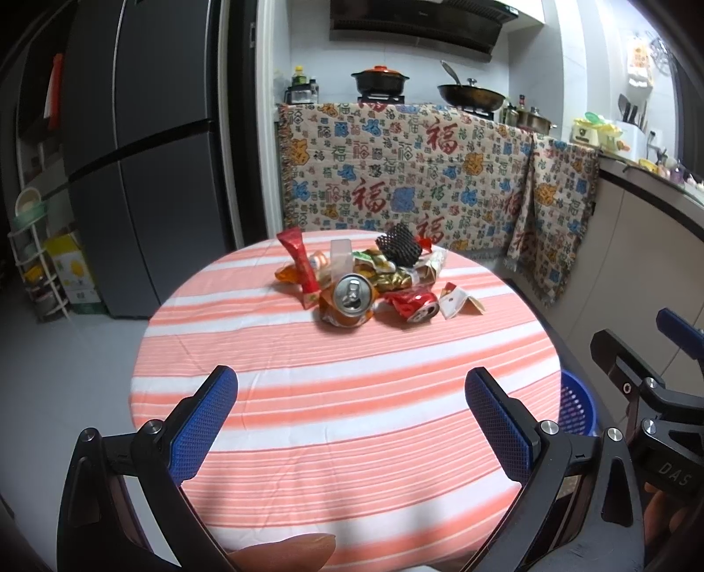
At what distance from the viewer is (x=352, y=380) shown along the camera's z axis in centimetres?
30.8

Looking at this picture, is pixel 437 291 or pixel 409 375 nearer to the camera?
pixel 409 375

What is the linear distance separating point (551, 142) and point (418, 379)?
105.7cm

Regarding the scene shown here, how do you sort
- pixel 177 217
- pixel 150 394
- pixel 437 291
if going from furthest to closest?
pixel 177 217 → pixel 437 291 → pixel 150 394

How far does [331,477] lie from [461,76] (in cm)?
174.0

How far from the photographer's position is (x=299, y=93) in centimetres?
77.9

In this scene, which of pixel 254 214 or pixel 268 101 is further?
pixel 254 214

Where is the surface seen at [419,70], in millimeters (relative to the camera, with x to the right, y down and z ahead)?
(369, -1174, 1060)

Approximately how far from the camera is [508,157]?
82.1 cm

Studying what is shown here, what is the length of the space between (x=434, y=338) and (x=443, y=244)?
0.753m

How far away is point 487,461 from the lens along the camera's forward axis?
0.214 metres

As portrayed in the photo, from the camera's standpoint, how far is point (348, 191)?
87.3cm

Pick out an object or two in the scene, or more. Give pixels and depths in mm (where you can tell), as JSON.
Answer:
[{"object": "crushed red can", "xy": [416, 308], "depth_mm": 361}, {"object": "grey fridge", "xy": [145, 154], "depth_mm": 640}, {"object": "red wrapper", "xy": [302, 264], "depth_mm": 411}, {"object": "patterned cloth", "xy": [405, 176], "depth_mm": 854}, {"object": "black foam net", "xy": [398, 251]}, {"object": "round table", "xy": [308, 418], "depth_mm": 264}]

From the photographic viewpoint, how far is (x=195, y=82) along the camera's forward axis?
1.788 ft

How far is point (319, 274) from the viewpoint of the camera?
18.00 inches

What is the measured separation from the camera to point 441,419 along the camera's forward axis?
263 millimetres

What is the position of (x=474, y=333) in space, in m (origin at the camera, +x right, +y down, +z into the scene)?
(0.184, 0.063, 0.372)

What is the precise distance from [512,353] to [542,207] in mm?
797
